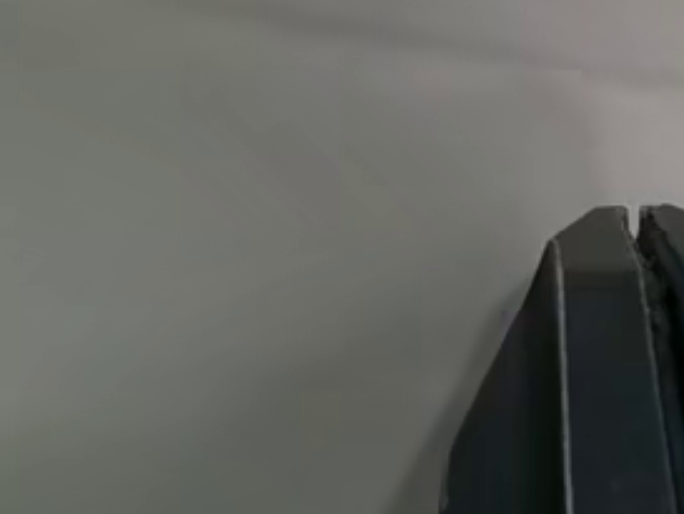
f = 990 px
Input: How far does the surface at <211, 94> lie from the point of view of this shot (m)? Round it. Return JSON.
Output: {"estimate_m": 0.09}
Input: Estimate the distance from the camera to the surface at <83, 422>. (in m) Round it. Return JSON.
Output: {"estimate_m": 0.08}
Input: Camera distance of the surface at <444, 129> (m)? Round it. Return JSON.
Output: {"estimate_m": 0.11}
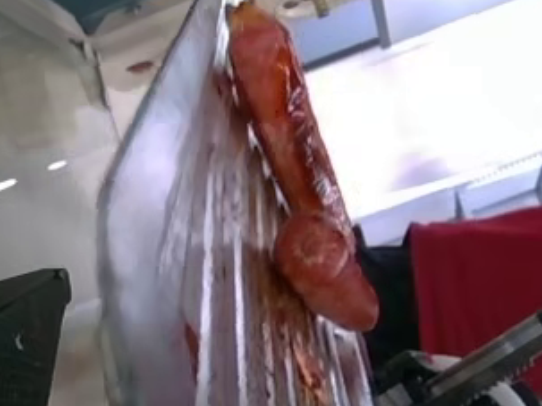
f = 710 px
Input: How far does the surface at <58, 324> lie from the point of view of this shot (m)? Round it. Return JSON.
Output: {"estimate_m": 0.10}
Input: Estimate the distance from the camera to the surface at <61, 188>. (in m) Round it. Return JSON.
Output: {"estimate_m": 0.33}
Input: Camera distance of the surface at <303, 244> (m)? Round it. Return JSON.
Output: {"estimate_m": 0.18}
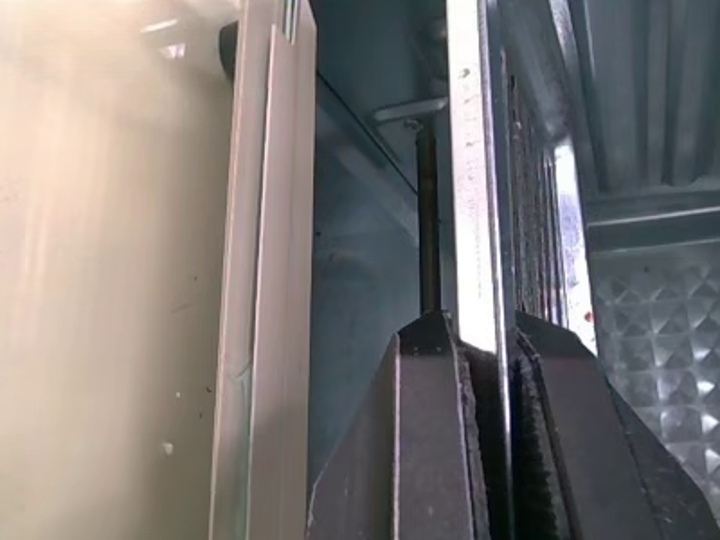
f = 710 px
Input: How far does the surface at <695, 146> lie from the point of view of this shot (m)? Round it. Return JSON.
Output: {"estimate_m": 0.25}
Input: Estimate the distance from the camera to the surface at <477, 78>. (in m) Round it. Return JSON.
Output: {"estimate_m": 0.09}
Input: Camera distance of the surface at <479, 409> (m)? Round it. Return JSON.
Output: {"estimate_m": 0.07}
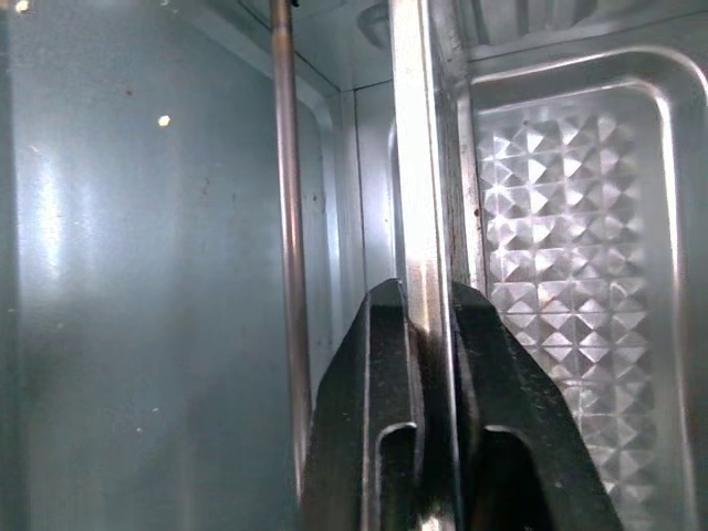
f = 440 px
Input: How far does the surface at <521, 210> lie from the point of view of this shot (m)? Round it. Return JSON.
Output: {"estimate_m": 0.20}
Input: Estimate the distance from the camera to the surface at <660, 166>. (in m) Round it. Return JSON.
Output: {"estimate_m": 0.19}
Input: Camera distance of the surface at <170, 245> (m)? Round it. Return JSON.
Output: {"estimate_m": 0.16}
